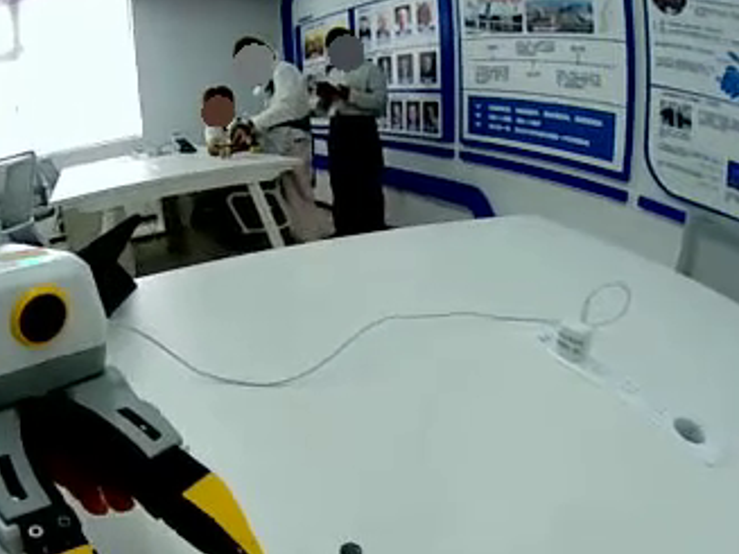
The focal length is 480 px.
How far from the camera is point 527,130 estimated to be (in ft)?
8.26

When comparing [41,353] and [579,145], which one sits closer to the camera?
[41,353]

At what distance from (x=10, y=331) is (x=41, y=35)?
15.547ft

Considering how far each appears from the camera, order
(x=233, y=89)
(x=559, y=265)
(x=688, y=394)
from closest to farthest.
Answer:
(x=688, y=394) < (x=559, y=265) < (x=233, y=89)

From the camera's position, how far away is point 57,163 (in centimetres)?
366.7

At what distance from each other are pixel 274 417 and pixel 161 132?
14.780ft

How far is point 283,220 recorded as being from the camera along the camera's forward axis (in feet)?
8.62

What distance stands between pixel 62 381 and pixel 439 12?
3242mm

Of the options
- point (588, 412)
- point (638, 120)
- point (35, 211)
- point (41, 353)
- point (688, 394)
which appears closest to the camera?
point (41, 353)

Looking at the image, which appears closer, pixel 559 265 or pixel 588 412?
pixel 588 412

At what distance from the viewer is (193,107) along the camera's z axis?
428.5 cm

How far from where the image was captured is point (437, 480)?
328 millimetres

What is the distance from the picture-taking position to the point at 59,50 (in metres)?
3.38

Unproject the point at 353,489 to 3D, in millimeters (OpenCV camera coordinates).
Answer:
(-8, 150, 315)

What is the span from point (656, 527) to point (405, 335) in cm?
34.2

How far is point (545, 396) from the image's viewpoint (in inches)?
17.31

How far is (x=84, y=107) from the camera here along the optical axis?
3.68 m

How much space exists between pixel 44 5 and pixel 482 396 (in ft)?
15.95

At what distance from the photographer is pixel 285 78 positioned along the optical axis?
2.48 metres

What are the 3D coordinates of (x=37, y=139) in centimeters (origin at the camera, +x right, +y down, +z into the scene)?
(-291.1, -144.1, 348.7)

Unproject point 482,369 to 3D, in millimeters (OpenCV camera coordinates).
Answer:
(120, 92, 482)

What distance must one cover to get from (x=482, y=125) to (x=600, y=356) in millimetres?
2526

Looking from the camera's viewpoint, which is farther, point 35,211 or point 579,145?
point 35,211
